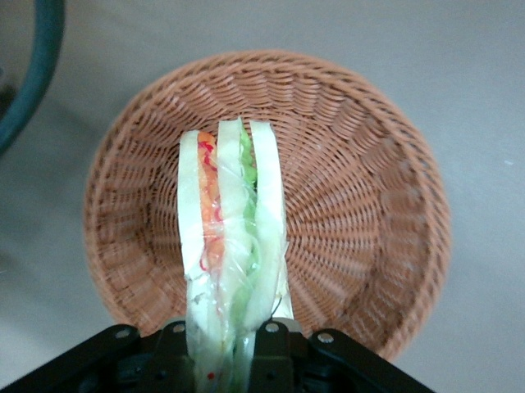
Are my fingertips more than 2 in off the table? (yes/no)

Yes

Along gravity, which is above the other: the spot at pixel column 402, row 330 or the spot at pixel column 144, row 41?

spot at pixel column 402, row 330

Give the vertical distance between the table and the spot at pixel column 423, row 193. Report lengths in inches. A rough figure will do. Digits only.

2

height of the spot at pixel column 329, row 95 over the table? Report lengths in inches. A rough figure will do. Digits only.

2

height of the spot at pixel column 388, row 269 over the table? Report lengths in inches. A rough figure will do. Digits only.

1

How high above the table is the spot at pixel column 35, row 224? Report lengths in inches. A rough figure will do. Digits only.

0

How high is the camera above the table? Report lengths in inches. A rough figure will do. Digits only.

12

